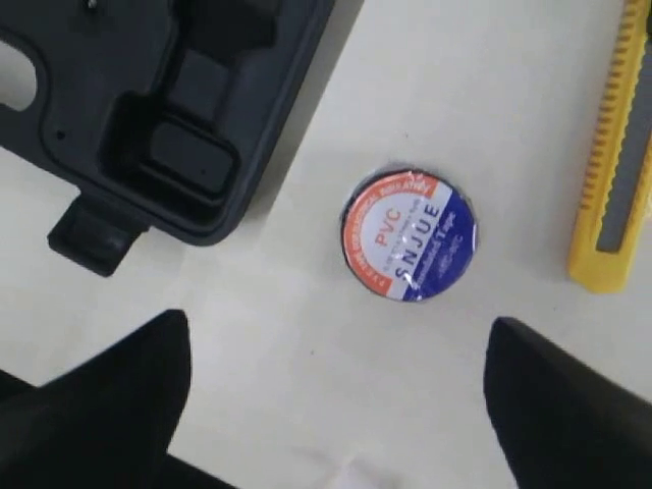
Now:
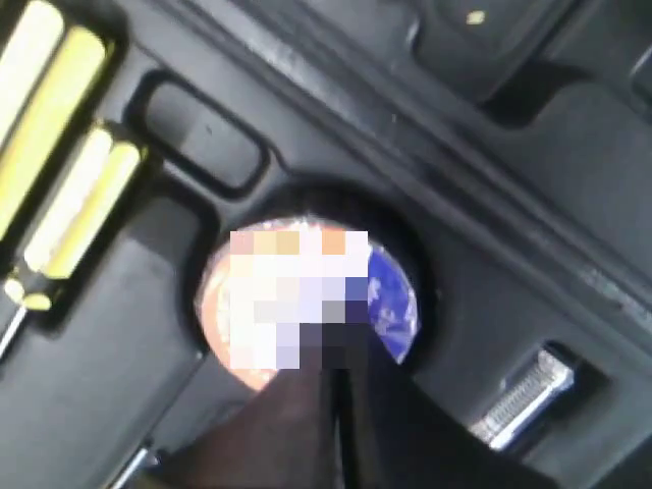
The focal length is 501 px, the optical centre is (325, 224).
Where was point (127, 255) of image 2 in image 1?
out of view
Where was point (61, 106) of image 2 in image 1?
out of view
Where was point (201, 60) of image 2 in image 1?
out of view
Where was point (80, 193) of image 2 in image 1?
out of view
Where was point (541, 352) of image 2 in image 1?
out of view
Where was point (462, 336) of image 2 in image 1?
out of view
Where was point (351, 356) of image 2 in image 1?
on the gripper
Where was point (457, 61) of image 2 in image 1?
out of view
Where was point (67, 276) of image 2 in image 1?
out of view
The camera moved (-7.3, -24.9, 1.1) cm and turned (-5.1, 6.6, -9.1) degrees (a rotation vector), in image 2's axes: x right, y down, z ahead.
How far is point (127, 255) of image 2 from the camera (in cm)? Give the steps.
In image 1: out of view, so can't triangulate
Depth ≈ 12.4 cm
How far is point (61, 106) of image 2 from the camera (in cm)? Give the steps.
In image 1: out of view, so can't triangulate
Depth ≈ 11.9 cm
